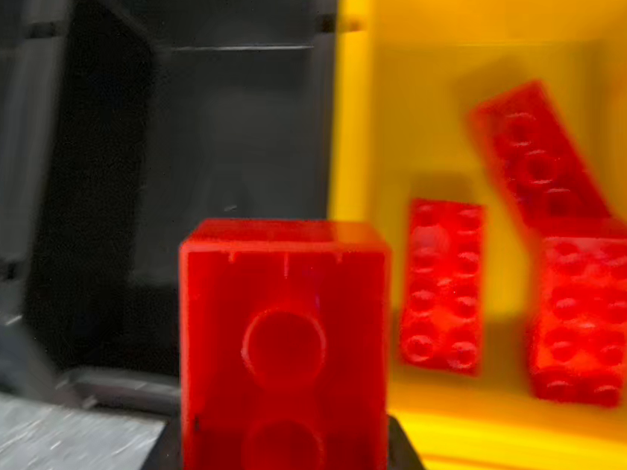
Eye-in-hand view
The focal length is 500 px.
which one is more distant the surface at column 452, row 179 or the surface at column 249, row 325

surface at column 452, row 179

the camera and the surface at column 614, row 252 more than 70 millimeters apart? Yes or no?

yes

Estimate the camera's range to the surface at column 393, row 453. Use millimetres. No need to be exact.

79

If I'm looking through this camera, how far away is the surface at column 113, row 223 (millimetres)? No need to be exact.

232

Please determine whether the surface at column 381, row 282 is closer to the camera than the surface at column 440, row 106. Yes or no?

yes

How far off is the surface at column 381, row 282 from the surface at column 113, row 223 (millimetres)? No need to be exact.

186

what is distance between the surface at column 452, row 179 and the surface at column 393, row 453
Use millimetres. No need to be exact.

169

